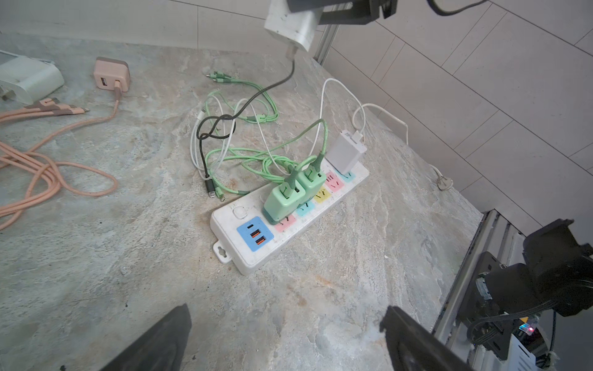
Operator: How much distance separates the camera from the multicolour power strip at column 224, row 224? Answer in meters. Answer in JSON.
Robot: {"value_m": 0.241}
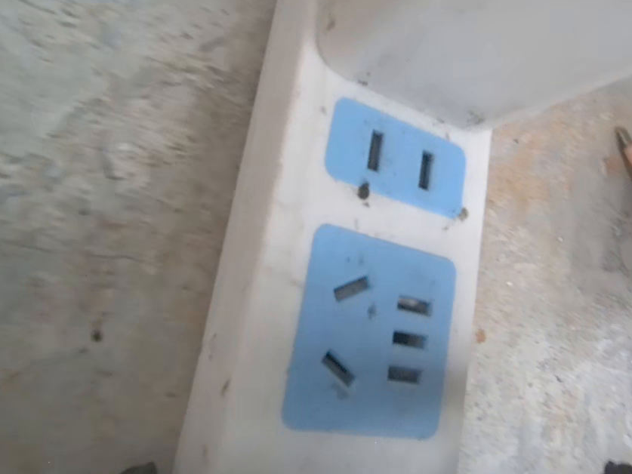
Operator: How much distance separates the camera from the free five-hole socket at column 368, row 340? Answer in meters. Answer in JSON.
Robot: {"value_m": 0.096}
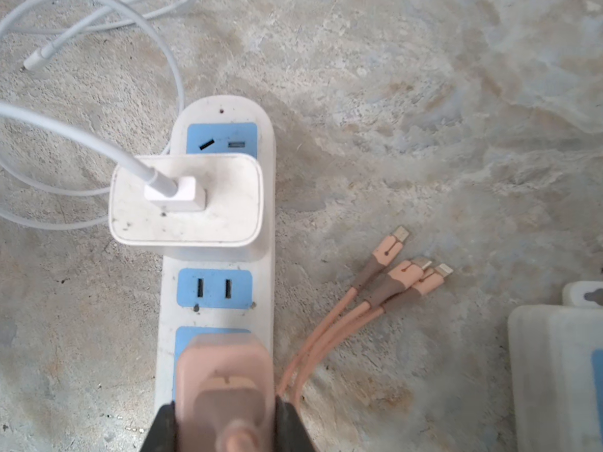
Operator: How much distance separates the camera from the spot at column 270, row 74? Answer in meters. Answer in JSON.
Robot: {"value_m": 0.202}
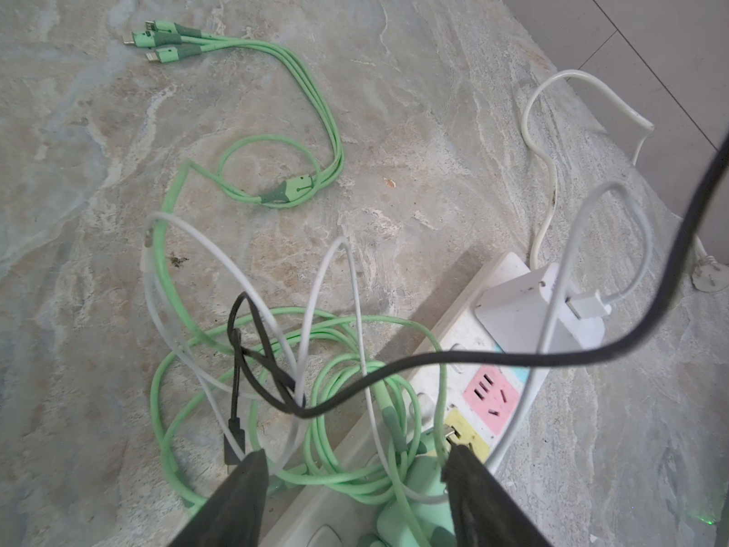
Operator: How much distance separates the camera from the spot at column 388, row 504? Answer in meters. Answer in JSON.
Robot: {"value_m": 0.149}
